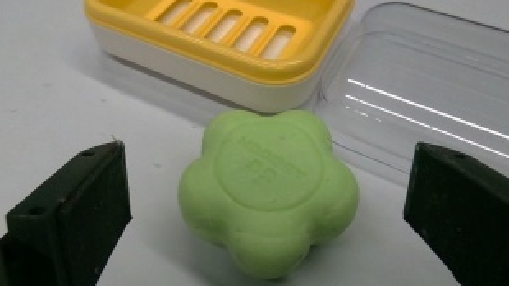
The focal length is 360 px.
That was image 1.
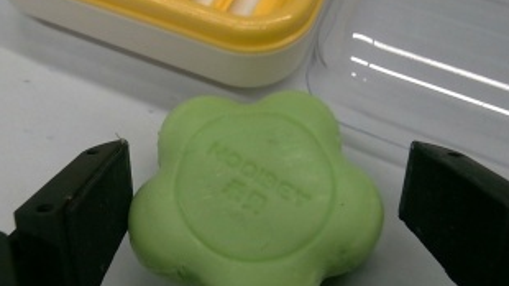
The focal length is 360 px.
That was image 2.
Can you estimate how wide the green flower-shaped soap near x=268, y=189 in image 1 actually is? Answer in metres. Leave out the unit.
0.059
